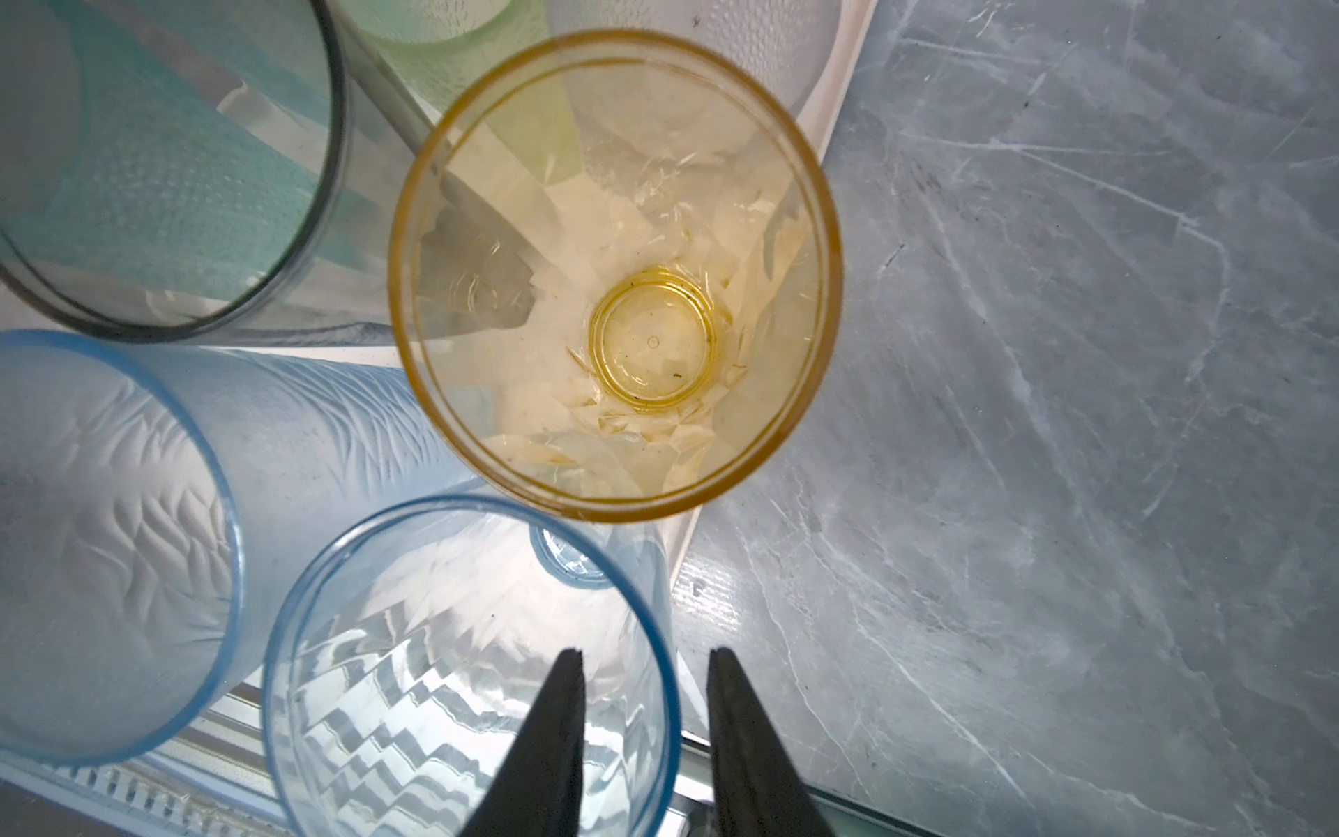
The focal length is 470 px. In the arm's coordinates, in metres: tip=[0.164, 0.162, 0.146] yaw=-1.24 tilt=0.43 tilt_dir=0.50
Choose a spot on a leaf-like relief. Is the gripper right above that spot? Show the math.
Leaf-like relief: at (123, 536)
Going straight down, the gripper lands at: (648, 673)
Offset right in the picture ~ -0.154 m
Offset up in the picture ~ 0.014 m
Picture right, in the arm's axes = (cos(yaw), sin(yaw)) = (cos(-1.24), sin(-1.24)) = (0.325, -0.946)
Picture up, in the arm's axes = (-sin(yaw), cos(yaw)) = (0.946, 0.325)
Move = offset right * picture right + offset up * picture up = -0.154 * (0.325, -0.946) + 0.014 * (0.946, 0.325) = (-0.037, 0.150) m
Goal = tip + move = (0.164, 0.162) + (-0.037, 0.150) = (0.127, 0.312) m
Distance to move = sqrt((-0.037)**2 + 0.150**2) = 0.154 m
Lined up (within 0.02 m)? 0.154 >= 0.02, so no
